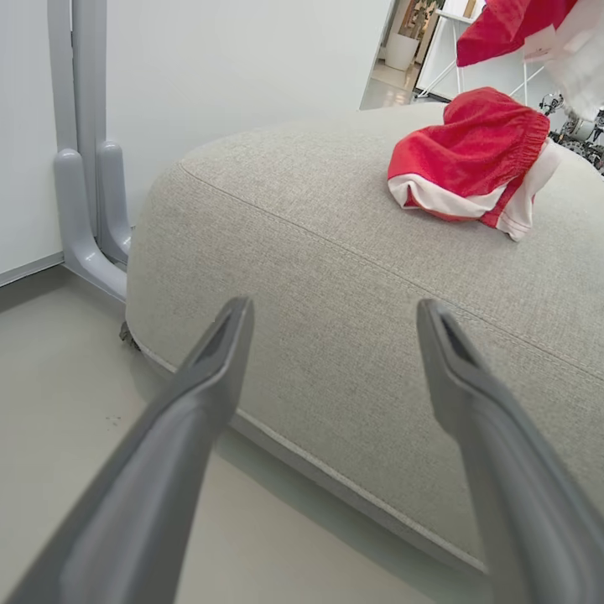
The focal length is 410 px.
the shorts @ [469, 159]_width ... 4.9 inches
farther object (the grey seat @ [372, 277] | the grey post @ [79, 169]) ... the grey post
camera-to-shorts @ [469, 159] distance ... 13.7 inches
